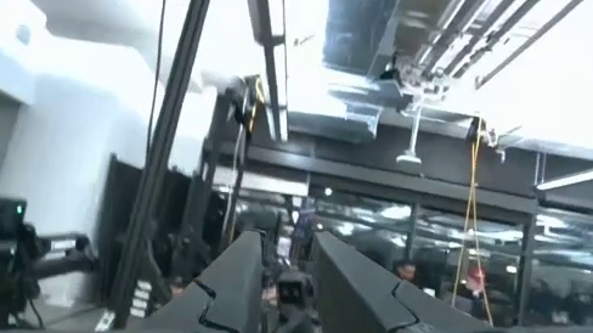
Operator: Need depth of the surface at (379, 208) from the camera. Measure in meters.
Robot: 4.470 m
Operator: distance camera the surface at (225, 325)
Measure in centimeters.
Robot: 5.8 cm
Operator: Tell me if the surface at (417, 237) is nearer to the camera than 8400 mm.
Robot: yes
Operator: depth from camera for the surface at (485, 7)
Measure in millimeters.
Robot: 2882 mm
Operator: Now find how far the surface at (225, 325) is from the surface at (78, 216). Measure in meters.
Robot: 3.546 m
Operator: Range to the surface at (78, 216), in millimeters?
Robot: 3087 mm
